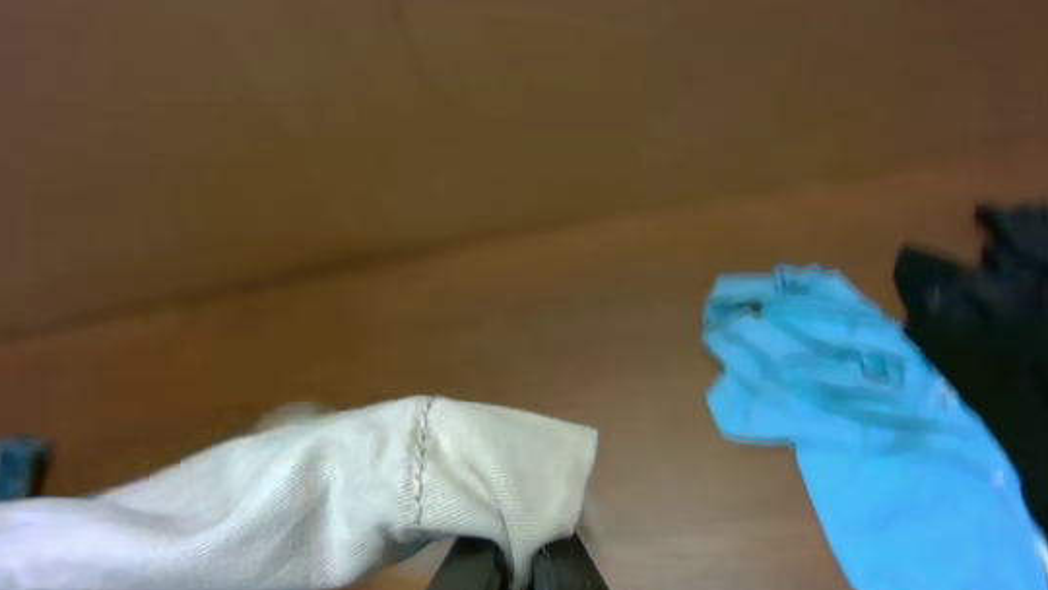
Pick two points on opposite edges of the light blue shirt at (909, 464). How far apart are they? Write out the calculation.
Real size ≈ 14.6 cm
Edge pixels: (826, 533), (974, 412)
Apparent size = √((974 − 826)² + (533 − 412)²) = 191 px
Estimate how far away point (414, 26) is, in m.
0.537
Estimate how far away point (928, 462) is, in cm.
49.4
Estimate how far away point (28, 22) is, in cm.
52.0
